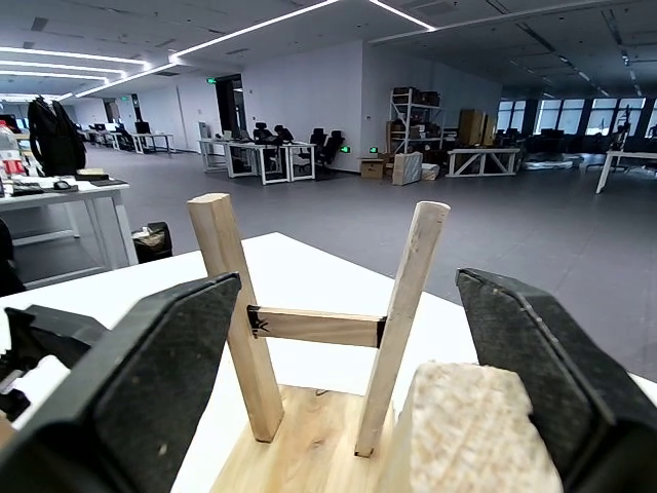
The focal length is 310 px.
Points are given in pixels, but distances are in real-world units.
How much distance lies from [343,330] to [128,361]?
15.2 cm

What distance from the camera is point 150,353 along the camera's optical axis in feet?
0.195

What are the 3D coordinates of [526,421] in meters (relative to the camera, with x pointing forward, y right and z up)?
(0.062, 0.037, -0.032)

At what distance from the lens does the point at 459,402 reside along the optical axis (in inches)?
2.62

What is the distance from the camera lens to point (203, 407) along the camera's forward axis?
0.270 feet

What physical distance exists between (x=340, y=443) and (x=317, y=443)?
1.9 centimetres

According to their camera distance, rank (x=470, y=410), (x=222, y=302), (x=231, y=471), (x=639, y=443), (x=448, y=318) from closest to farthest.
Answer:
(x=639, y=443) < (x=470, y=410) < (x=222, y=302) < (x=231, y=471) < (x=448, y=318)

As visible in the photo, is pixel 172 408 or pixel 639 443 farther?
pixel 172 408

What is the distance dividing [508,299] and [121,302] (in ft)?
2.094

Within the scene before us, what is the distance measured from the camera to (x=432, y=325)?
0.454m

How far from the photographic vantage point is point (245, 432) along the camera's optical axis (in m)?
0.278

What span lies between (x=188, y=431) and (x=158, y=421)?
0.015 meters

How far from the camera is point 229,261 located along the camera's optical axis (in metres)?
0.170

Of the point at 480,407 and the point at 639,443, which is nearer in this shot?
the point at 639,443

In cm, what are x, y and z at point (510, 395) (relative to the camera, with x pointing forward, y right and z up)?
(6.7, 3.7, -2.9)

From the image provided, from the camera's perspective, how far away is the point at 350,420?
276 mm

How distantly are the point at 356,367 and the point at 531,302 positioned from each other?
13.21 inches

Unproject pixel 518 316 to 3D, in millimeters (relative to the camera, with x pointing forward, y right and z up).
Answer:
(67, 39, -12)

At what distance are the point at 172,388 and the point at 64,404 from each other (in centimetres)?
2.0

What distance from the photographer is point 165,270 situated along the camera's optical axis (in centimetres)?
66.2

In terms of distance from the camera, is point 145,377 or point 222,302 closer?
point 145,377

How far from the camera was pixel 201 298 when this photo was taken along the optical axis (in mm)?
77

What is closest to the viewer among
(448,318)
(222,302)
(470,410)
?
(470,410)
